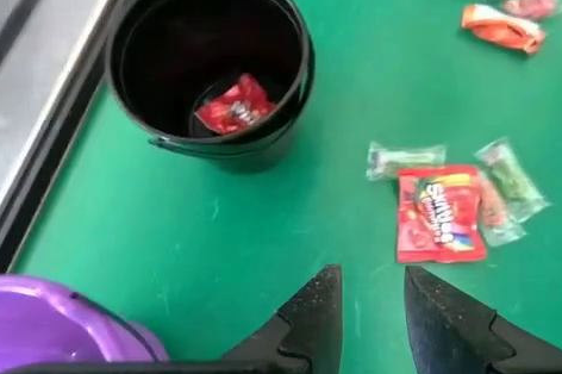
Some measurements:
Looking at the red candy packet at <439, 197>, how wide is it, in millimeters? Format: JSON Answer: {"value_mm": 69}
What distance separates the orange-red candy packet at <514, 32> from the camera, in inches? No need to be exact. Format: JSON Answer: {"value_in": 16}
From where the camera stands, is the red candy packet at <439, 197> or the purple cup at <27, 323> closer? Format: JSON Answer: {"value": "purple cup"}
